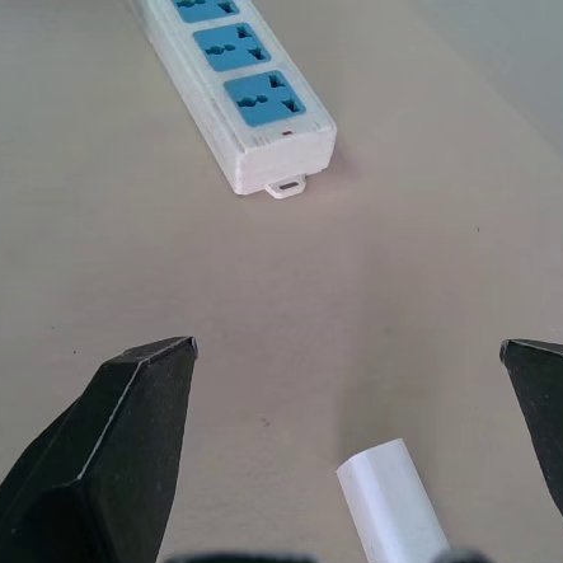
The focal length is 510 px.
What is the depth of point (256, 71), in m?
0.258
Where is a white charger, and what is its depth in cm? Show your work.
Location: (392, 512)
Endpoints: (358, 536), (431, 504)
Apparent size = √((431 - 358)² + (536 - 504)²) = 80 px
Actual size ≈ 2.9 cm
Depth = focal length · actual size / apparent size = 510 · 2.9 / 80 = 18.5 cm
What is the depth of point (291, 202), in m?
0.267
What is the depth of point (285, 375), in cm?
22.4
